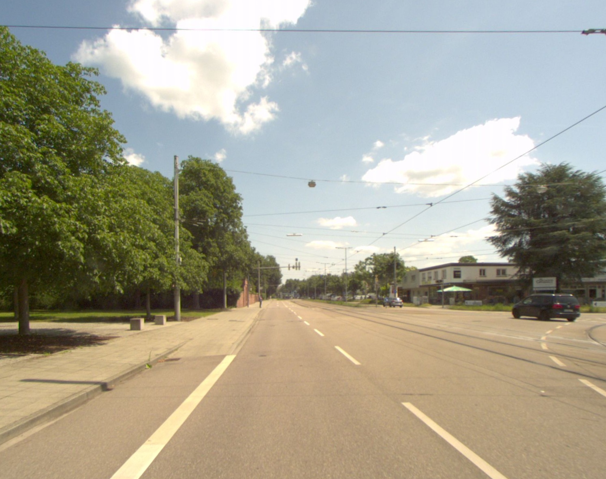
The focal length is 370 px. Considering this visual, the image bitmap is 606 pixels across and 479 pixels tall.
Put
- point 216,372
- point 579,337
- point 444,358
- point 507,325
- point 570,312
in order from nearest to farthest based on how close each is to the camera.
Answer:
point 216,372, point 444,358, point 579,337, point 507,325, point 570,312

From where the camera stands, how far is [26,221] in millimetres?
9798

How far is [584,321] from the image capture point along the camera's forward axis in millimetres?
21571

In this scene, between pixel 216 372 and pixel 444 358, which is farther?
pixel 444 358

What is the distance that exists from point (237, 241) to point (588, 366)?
31474mm

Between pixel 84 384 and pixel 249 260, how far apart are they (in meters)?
29.8

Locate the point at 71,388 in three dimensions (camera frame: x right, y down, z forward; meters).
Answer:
(-4.29, 2.71, 6.18)

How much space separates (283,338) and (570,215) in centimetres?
4805

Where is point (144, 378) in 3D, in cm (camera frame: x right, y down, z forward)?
(-352, 304, 753)

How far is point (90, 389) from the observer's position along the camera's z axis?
6.12 meters

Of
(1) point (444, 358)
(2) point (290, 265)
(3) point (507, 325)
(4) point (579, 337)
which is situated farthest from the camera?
(2) point (290, 265)

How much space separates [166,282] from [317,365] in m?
14.3

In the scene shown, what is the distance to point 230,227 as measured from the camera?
38046 millimetres

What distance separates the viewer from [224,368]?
836 centimetres

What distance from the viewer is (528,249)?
4825 centimetres

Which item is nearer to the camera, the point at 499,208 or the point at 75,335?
the point at 75,335

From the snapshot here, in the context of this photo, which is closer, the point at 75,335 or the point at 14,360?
the point at 14,360

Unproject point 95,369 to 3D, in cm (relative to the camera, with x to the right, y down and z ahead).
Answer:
(-473, 292, 775)

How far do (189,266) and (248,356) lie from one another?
14.9 metres

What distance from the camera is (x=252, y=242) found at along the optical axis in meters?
41.2

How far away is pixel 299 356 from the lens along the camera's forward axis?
31.1 feet

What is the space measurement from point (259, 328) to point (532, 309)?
1745 cm

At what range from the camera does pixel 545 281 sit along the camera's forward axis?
49.1 m
